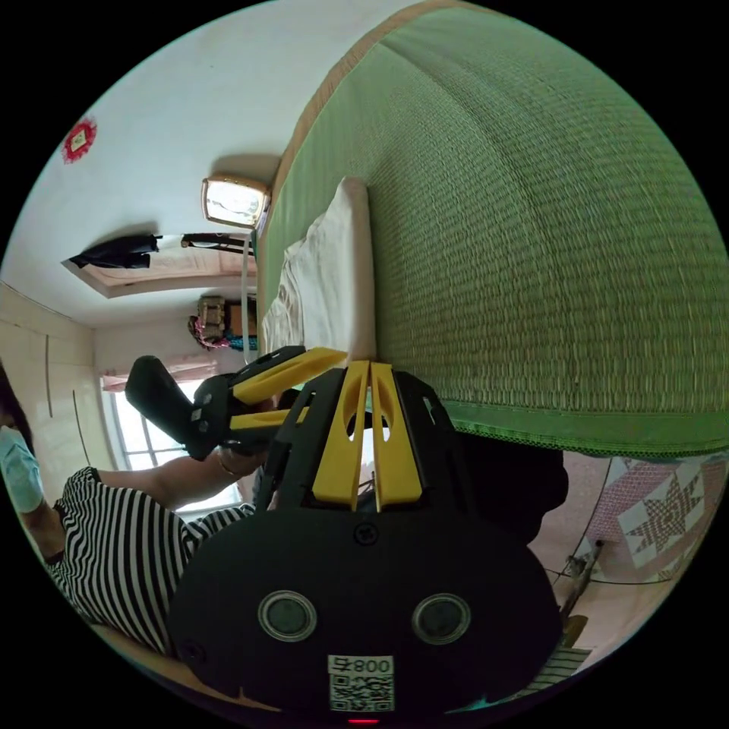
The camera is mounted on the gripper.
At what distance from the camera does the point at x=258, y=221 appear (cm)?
123.1 centimeters.

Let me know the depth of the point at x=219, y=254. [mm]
1826 millimeters.

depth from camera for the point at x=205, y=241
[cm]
134.9 centimeters.

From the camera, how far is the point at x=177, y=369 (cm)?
306.1 centimeters.

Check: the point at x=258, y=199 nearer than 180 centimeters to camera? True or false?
True.

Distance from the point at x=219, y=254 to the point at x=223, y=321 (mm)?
1250 millimeters.

